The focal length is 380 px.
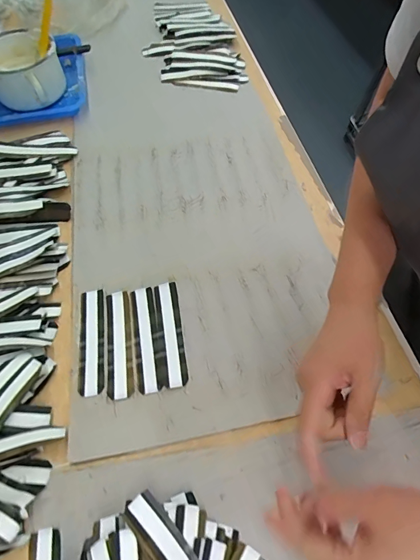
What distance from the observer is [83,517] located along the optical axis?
40.5 centimetres

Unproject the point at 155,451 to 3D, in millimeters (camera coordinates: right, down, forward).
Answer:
(-60, 187, 430)

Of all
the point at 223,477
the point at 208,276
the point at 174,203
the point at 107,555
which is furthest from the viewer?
the point at 174,203

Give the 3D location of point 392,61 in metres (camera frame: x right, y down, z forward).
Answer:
(0.158, -0.189, 0.313)

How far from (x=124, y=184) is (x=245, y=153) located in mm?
214

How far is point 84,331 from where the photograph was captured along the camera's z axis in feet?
1.66

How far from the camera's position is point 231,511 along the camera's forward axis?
0.40 m

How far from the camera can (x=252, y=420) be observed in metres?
0.44

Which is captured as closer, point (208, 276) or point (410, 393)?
point (410, 393)

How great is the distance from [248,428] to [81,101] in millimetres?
633

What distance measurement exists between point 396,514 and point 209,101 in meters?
0.72

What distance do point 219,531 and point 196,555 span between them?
0.100 feet

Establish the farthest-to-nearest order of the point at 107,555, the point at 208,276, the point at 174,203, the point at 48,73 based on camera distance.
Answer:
the point at 48,73, the point at 174,203, the point at 208,276, the point at 107,555

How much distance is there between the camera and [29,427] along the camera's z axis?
17.14 inches

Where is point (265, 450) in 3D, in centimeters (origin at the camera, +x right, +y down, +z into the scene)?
(6.0, 18.4, 42.3)

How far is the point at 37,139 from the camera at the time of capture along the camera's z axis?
663 mm

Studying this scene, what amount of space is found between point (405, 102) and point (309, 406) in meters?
0.23

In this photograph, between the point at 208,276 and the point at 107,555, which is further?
the point at 208,276

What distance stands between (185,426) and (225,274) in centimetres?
20.3

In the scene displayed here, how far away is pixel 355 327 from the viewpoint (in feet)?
1.06

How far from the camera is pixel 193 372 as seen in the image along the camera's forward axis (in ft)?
1.54

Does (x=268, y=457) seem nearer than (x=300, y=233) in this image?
Yes

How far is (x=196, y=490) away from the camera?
0.41 m
